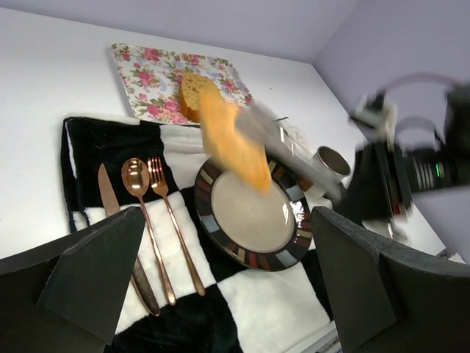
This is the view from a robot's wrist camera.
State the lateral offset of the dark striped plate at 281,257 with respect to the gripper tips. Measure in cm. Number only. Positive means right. 7.6
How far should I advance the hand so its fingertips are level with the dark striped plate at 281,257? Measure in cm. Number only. 10.8
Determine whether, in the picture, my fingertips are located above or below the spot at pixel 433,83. below
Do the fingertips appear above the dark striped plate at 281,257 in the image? yes
